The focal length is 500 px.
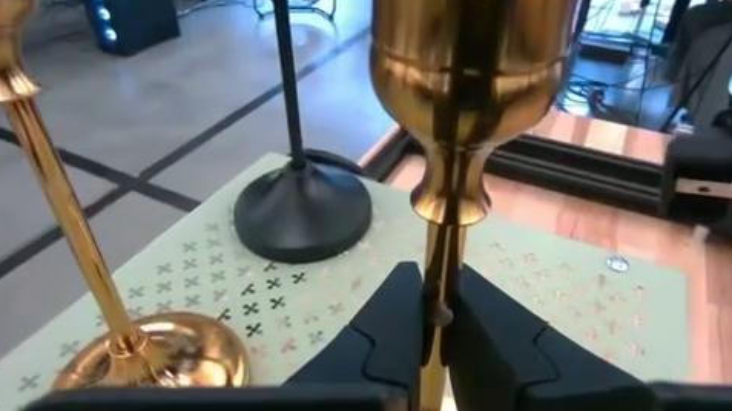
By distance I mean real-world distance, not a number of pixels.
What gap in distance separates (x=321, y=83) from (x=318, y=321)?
2.805 metres

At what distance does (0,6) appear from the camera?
10.2 cm

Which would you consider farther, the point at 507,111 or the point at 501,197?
the point at 501,197

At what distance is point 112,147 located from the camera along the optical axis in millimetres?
2398

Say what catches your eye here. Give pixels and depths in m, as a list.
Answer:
- gold candle stick holder [465, 14]: 0.062 m

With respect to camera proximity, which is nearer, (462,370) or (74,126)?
(462,370)

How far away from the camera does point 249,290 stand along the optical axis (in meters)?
0.217

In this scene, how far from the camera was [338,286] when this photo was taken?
0.708 ft

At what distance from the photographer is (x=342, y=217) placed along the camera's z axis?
23.6 cm

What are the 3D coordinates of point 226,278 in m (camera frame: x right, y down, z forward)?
(-0.061, 0.032, 0.222)

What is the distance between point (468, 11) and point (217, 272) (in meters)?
0.190

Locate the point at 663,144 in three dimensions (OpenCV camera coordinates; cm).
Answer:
(35.4, -7.2, 57.2)

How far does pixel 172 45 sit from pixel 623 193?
140.05 inches

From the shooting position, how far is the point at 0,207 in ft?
6.736

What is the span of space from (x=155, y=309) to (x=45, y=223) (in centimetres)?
209.1

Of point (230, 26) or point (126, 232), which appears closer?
point (126, 232)

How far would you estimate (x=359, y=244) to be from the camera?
0.780ft

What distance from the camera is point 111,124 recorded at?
258.2 centimetres
